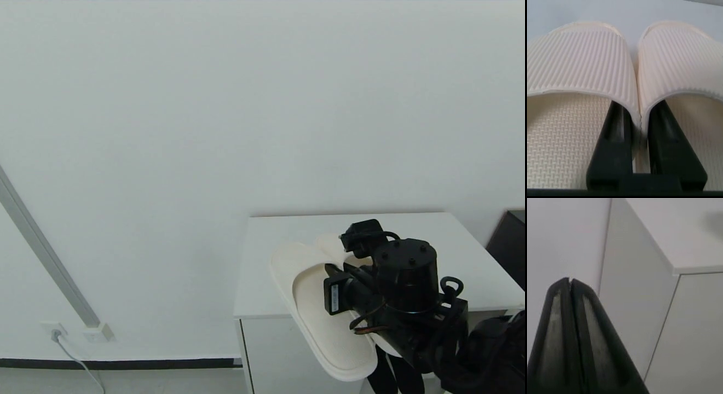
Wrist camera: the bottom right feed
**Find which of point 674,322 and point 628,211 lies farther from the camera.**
Point 628,211.

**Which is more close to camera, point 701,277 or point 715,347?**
Point 701,277.

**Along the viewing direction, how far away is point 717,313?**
409 mm.

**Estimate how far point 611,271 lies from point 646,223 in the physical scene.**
164 mm.

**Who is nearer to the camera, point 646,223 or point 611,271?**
Point 646,223.

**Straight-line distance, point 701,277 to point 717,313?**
69 mm.

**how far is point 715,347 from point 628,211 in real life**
216 mm.

